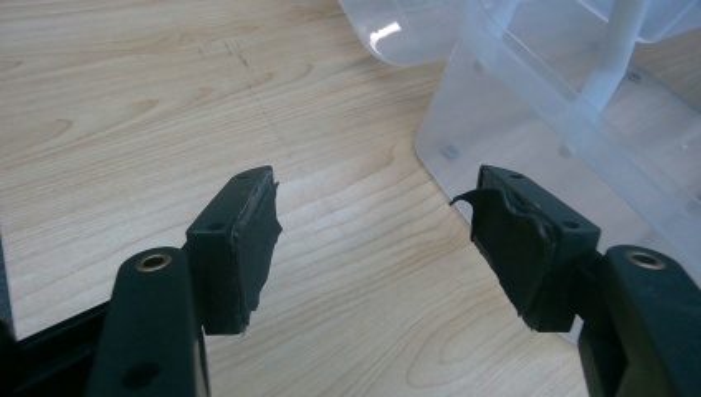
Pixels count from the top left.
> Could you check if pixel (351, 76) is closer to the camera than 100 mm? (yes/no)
No.
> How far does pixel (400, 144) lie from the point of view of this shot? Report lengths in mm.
256 mm.
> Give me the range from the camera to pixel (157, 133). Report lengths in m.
0.225 m.
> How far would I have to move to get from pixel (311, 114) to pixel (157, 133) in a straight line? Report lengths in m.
0.101 m.
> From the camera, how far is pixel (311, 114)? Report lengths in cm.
25.6 cm.
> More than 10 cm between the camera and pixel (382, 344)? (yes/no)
Yes.
